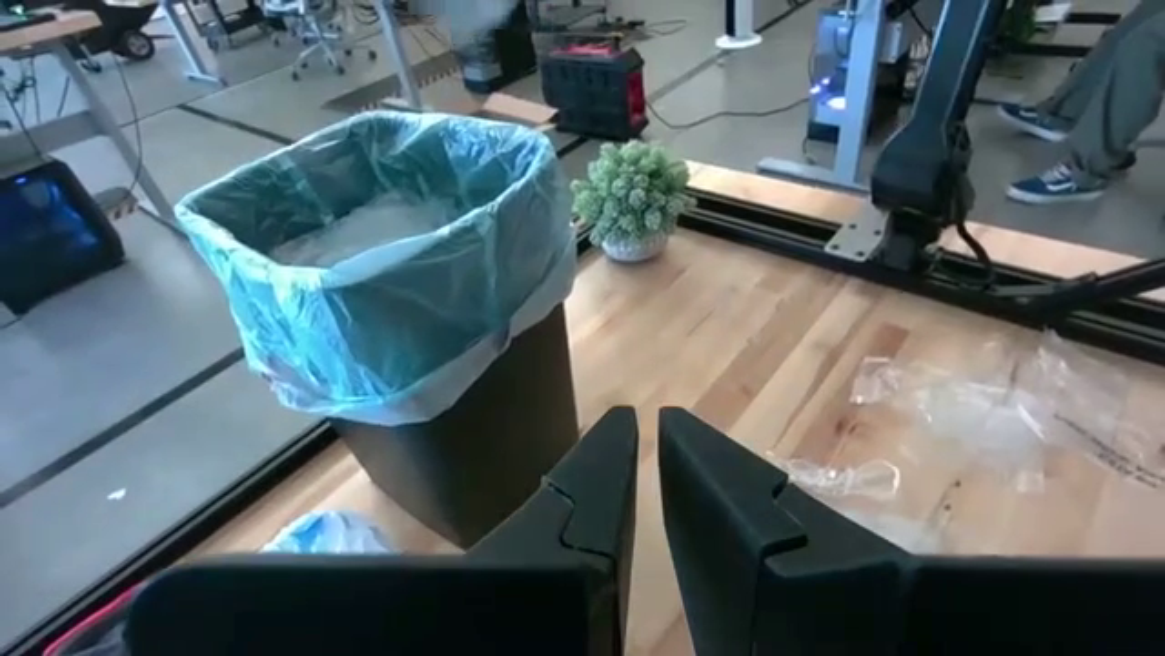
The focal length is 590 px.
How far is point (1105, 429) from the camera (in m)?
0.494
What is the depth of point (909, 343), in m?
0.600
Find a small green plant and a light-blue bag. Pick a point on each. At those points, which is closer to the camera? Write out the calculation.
Small green plant: pixel (632, 199), depth ≈ 68.4 cm
Light-blue bag: pixel (357, 217), depth ≈ 46.8 cm
Compare the depths: 46.8 < 68.4
Answer: light-blue bag
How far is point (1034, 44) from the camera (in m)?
2.686
